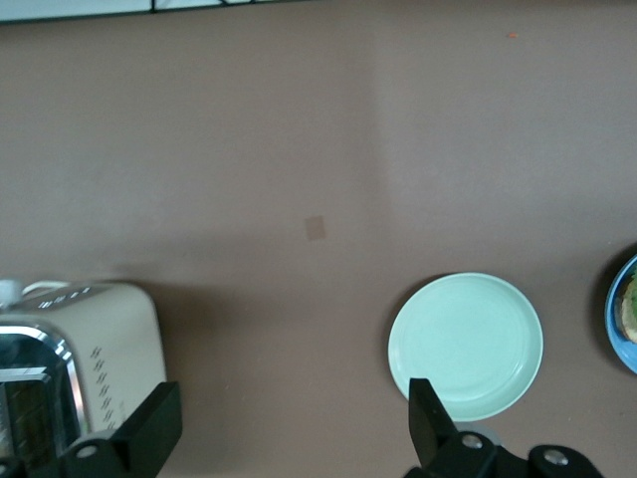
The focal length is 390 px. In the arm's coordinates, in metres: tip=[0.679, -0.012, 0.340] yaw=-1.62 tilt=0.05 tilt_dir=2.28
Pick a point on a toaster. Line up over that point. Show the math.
Toaster: pixel (61, 368)
Where the gripper would land: (323, 259)
Gap right in the picture ≈ -0.228 m
Gap up in the picture ≈ -0.065 m
Picture right, in the arm's axes = (cos(yaw), sin(yaw)) = (cos(-1.62), sin(-1.62)) = (-0.049, -0.999)
Picture up, in the arm's axes = (-sin(yaw), cos(yaw)) = (0.999, -0.049)
Move = gap right × picture right + gap up × picture up = -0.228 × (-0.049, -0.999) + (-0.065) × (0.999, -0.049) = (-0.054, 0.231) m
New position = tip + move = (0.679, -0.012) + (-0.054, 0.231) = (0.625, 0.219) m
Length of the move = √((-0.054)² + 0.231²) = 0.237 m
Already lined up (within 0.02 m)? 0.237 ≥ 0.02, so no
